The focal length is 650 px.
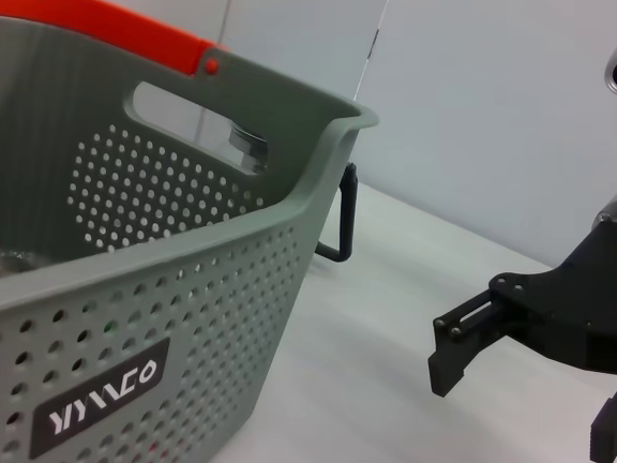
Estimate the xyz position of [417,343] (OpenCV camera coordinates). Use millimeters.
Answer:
(88, 91, 533)

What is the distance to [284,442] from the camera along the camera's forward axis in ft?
1.23

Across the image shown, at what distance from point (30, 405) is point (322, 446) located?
227 mm

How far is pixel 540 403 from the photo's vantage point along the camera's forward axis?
0.50m

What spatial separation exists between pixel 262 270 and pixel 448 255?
1.647ft

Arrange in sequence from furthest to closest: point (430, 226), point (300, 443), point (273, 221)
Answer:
point (430, 226)
point (300, 443)
point (273, 221)

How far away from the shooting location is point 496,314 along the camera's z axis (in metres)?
0.34

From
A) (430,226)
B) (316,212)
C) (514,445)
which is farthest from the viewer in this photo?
(430,226)

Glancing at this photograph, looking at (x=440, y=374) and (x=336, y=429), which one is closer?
(x=440, y=374)

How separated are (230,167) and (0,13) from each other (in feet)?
0.54

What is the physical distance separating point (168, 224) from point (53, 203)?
0.300ft

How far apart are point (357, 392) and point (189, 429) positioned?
0.588 feet

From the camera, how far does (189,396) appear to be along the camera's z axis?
271 millimetres

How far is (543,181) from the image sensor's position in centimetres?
84.5

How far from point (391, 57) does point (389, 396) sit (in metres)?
0.57

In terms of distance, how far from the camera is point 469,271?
2.378ft

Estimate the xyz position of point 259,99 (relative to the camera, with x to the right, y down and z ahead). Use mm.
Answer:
(-28, -76, 375)

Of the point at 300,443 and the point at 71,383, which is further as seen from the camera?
the point at 300,443

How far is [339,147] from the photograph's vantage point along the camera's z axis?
0.920 feet

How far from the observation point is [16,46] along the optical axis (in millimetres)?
403

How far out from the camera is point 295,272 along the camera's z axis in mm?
325

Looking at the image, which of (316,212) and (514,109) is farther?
(514,109)

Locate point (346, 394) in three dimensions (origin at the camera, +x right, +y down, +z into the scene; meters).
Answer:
(0.025, 0.109, 0.436)
